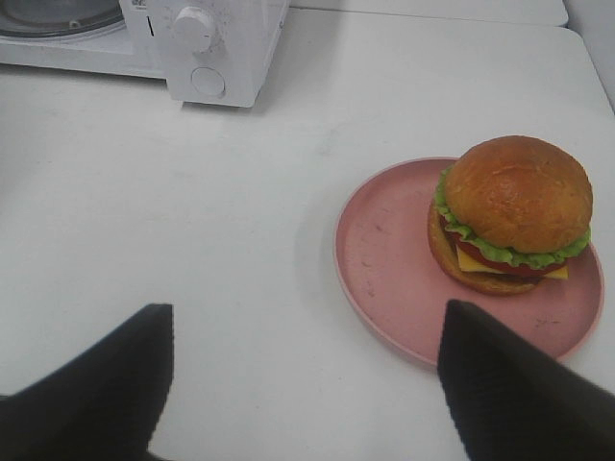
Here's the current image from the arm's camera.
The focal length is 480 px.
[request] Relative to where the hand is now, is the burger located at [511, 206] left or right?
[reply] right
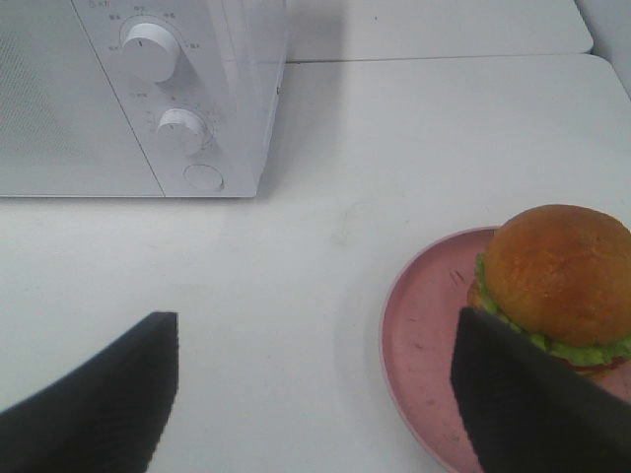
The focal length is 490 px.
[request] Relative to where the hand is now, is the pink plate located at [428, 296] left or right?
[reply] right
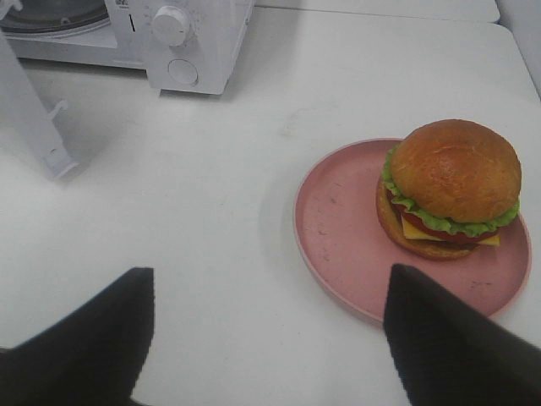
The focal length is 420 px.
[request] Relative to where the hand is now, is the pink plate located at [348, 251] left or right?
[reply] right
